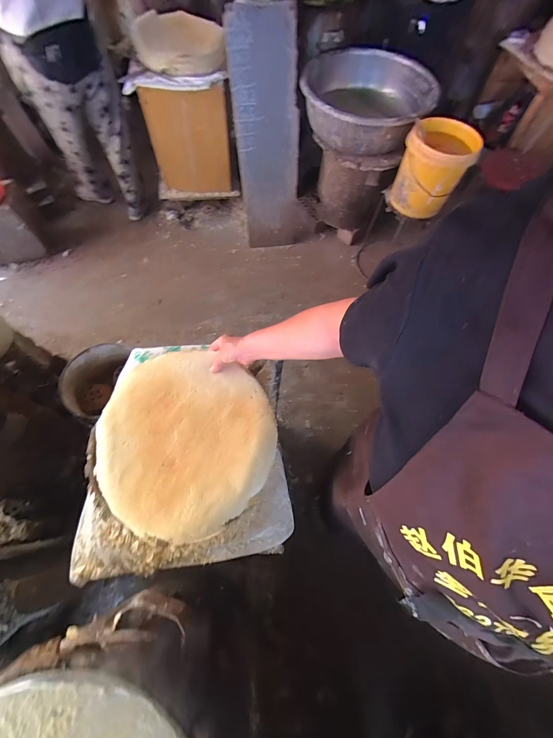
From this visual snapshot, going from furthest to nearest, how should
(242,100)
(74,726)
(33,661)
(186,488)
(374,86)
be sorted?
(374,86) > (242,100) > (186,488) > (33,661) > (74,726)

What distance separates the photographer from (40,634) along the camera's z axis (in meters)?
0.87

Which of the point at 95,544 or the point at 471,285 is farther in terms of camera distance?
the point at 95,544

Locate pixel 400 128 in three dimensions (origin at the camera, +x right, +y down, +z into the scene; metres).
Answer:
(0.493, -0.953, 1.192)

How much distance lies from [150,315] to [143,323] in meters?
0.06

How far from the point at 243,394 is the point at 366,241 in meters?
1.47

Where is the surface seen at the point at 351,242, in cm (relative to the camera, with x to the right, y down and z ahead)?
(43.8, -73.8, 174.9)

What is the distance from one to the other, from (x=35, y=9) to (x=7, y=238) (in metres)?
0.92

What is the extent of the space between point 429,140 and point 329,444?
50.19 inches

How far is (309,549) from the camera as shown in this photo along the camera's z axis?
1.15m

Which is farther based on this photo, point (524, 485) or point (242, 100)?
point (242, 100)

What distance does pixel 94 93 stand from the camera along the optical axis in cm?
133.7

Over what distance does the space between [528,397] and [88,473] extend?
720 millimetres

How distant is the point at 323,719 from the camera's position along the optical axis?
0.94 metres

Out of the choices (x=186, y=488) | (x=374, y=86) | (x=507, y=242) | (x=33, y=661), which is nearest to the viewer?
(x=507, y=242)

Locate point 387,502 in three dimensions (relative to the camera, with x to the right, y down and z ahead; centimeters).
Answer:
(11.0, 13.2, 29.7)

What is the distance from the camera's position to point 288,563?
1.10m

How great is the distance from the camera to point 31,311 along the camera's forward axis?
59.91 inches

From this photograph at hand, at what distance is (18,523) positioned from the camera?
950mm

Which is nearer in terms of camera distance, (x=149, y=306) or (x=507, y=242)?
(x=507, y=242)

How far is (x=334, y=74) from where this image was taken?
138.8 centimetres

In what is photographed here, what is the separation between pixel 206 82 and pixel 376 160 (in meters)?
0.78

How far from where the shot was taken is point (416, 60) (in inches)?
53.86
